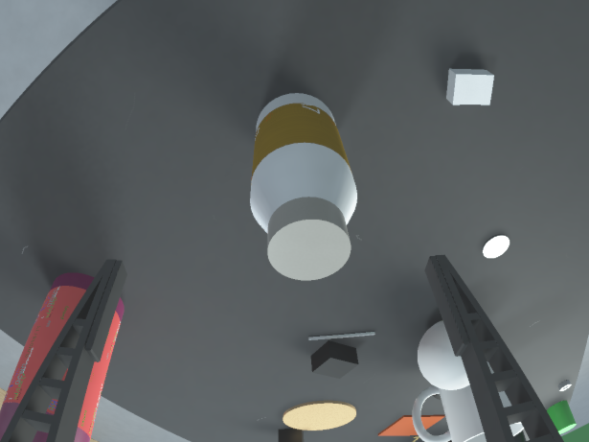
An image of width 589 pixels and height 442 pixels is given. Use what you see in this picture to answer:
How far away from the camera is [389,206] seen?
9.96 inches

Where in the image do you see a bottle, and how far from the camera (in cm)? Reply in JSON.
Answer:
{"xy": [302, 187], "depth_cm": 14.1}

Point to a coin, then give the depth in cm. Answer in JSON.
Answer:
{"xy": [495, 245], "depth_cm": 28.0}

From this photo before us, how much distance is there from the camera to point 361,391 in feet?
1.394

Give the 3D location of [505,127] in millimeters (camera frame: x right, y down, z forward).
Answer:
(135, -60, 217)

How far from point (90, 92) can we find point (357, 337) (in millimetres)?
299

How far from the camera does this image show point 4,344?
1456 millimetres

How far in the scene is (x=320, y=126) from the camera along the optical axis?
0.172 metres

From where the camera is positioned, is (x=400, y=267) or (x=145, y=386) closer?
(x=400, y=267)

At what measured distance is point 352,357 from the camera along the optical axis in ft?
1.143

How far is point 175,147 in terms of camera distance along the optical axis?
0.218m

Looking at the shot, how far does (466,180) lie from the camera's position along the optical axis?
242mm

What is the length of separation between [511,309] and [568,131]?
19.6cm

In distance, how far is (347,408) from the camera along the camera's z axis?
44.7cm

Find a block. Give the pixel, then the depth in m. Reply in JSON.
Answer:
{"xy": [469, 86], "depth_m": 0.190}

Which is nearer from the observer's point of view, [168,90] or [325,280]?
[168,90]

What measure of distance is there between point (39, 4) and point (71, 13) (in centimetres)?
8.8

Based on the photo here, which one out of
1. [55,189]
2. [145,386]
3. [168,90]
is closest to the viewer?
[168,90]

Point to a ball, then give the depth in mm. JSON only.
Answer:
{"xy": [441, 360], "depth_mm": 296}

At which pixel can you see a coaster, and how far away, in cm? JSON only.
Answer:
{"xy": [319, 415], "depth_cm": 45.6}

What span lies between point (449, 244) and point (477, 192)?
0.162ft

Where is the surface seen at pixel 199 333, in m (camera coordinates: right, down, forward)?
(-0.086, 0.102, 0.334)
